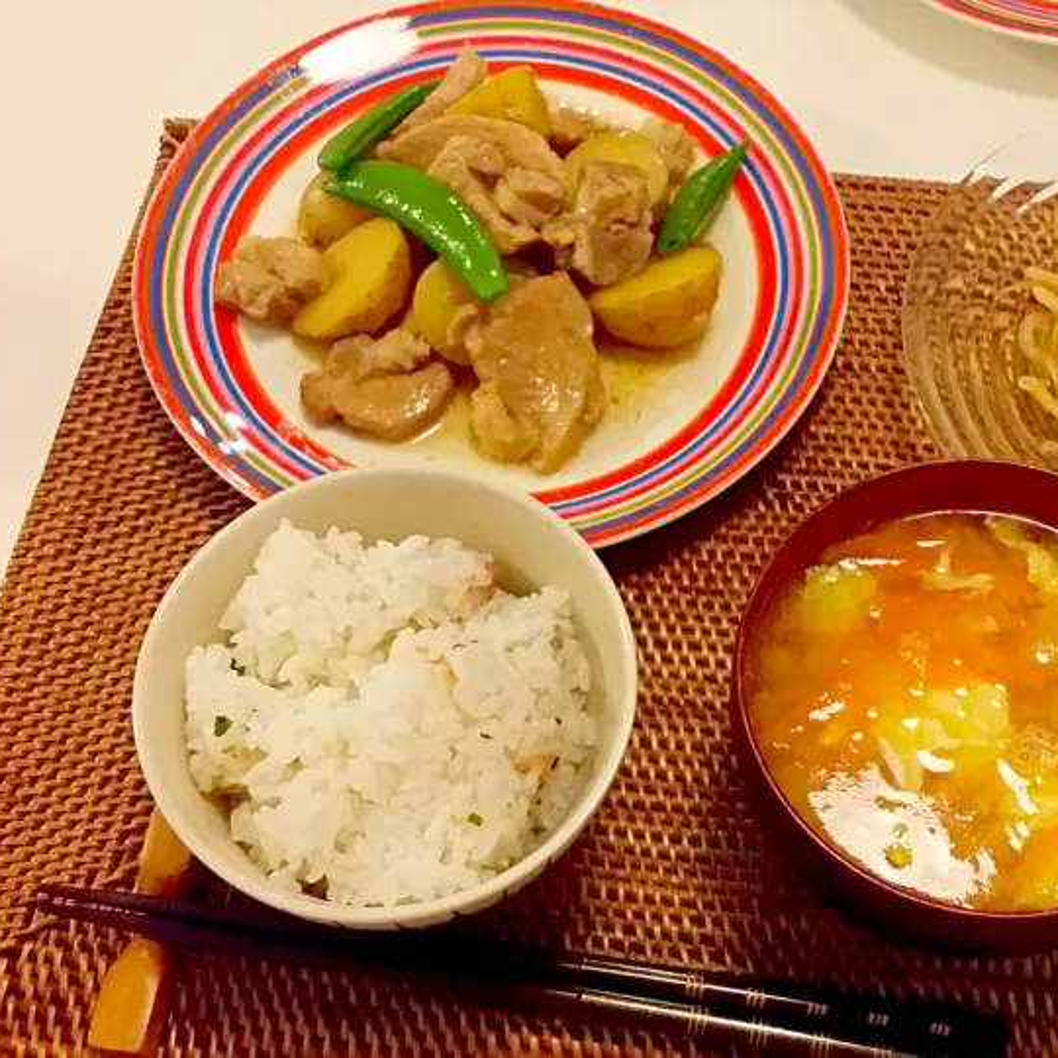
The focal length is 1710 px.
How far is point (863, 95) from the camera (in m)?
0.530
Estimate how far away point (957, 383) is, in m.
0.449
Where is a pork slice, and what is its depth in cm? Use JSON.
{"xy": [535, 375], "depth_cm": 43.8}
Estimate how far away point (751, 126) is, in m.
0.484
